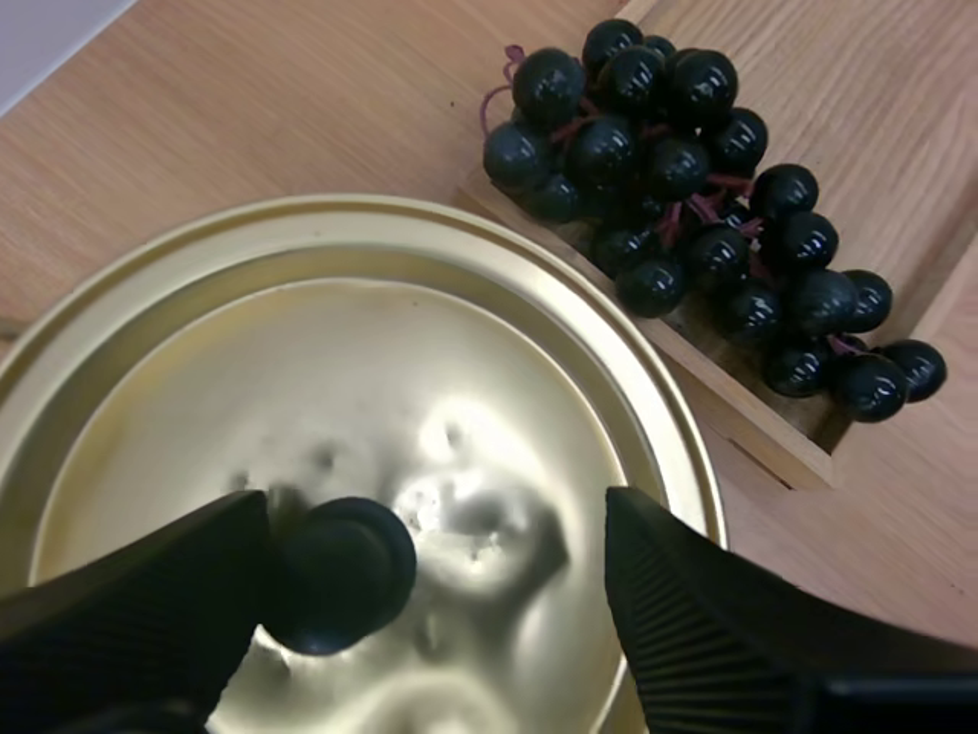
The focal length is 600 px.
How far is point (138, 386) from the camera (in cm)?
13.3
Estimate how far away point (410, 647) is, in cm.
12.5
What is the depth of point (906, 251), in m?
0.229
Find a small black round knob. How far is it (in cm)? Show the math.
Position in the image: (340, 574)
Edge pixels: (333, 653), (347, 498)
Size in pixels = sqrt((347 - 333)^2 + (653 - 498)^2) = 156 px
Real size ≈ 2.9 cm
Distance = focal length * real size / size in pixels = 600 * 2.9 / 156 = 11.2 cm
